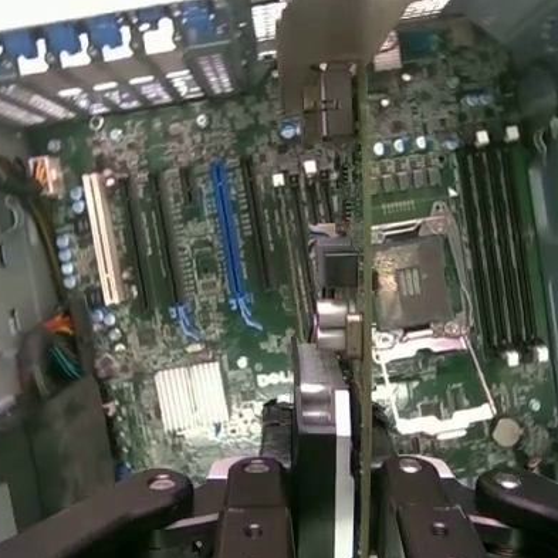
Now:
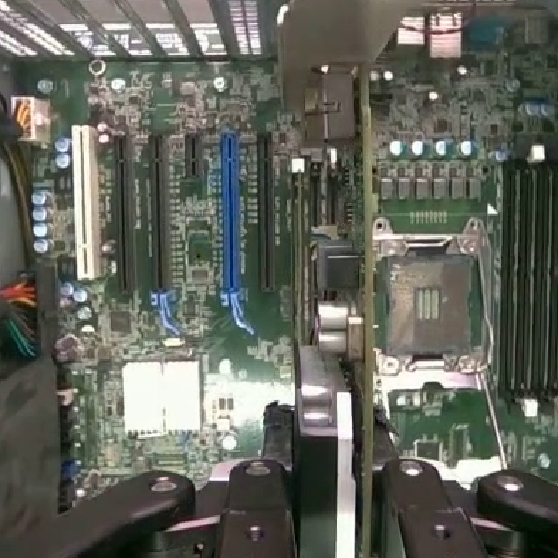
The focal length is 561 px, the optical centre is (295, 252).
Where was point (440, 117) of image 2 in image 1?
[395, 119]
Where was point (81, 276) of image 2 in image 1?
[108, 302]
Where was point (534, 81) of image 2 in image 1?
[471, 76]
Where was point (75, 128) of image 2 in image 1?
[85, 177]
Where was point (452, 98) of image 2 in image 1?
[402, 101]
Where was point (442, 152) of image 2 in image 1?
[401, 149]
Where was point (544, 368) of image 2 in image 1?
[521, 323]
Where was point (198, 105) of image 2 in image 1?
[186, 142]
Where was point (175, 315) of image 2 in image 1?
[193, 324]
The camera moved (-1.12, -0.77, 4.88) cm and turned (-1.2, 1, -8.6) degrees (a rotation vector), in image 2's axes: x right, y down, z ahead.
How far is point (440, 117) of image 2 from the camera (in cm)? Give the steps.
In image 1: (395, 119)
Lens distortion: small
Corrected for the turn = (395, 119) rotated by (1.2, -1, 8.6) degrees = (405, 123)
Shift in x = 405 - 440 = -35 px
Pixels from centre = 405 - 295 = 110 px
Depth = (focal length * move right - pixels from centre * move ahead) / shift = (561 * (-1.12) - 110 * 4.88) / (-35) = (-628.32 - 536.8) / (-35) = -1165.12 / (-35) = 33.3 cm
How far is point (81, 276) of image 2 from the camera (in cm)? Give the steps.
In image 1: (108, 302)
Lens distortion: small
Corrected for the turn = (108, 302) rotated by (1.2, -1, 8.6) degrees = (93, 261)
Shift in y = 261 - 276 = -15 px
Pixels from centre = 261 - 252 = 9 px
Depth = (focal length * move down - pixels from centre * move ahead) / shift = (561 * (-0.77) - 9 * 4.88) / (-15) = (-431.97 - 43.92) / (-15) = -475.89 / (-15) = 31.7 cm
